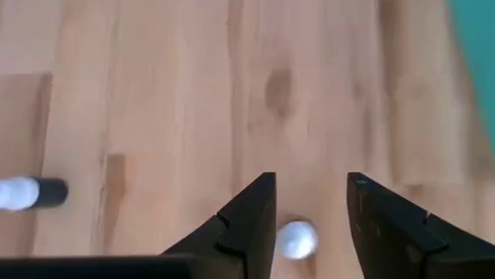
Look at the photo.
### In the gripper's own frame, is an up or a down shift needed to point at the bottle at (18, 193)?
down

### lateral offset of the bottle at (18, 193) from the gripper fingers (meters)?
left by 0.15 m

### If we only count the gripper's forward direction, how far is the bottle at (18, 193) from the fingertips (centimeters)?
roughly 6 cm

